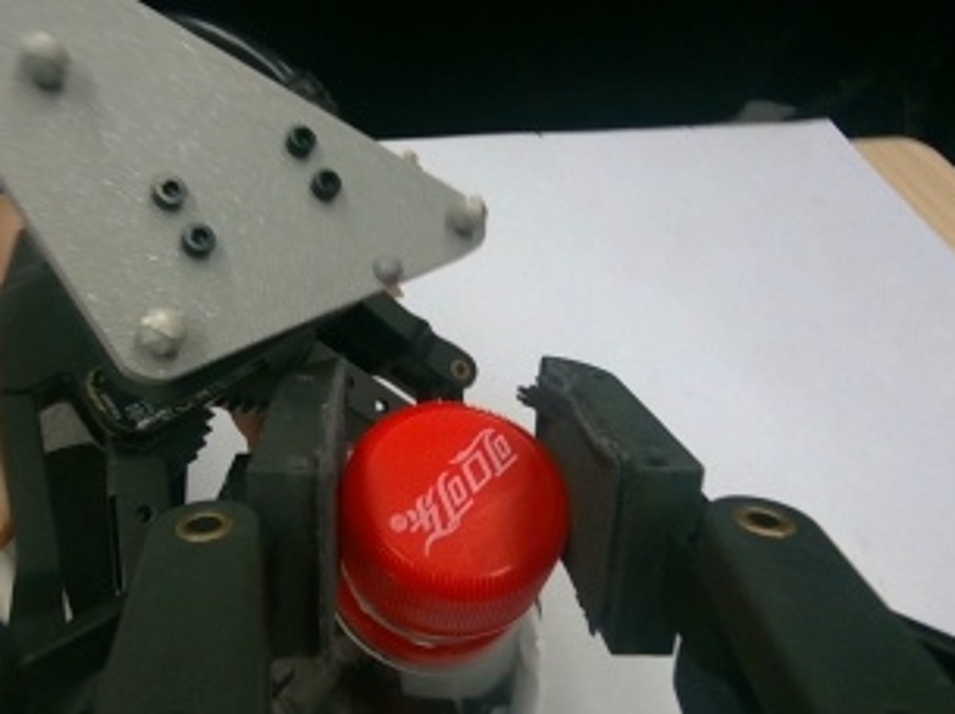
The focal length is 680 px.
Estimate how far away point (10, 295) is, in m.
0.125
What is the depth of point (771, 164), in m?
0.503
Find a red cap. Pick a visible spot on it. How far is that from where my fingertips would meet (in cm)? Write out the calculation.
Where the fingertips would meet: pixel (434, 414), depth ~ 11.2 cm
Red cap: pixel (449, 508), depth ~ 8.4 cm
Ahead = object depth - fingertip depth = 8.4 - 11.2 = -2.8 cm
Right of the fingertips ~ 0.0 cm
Down from the fingertips ~ 1.0 cm
Distance = sqrt(ahead**2 + right**2 + down**2) = sqrt((-2.8)**2 + 0.0**2 + 1.0**2) = 3.0 cm
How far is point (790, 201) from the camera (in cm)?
47.7
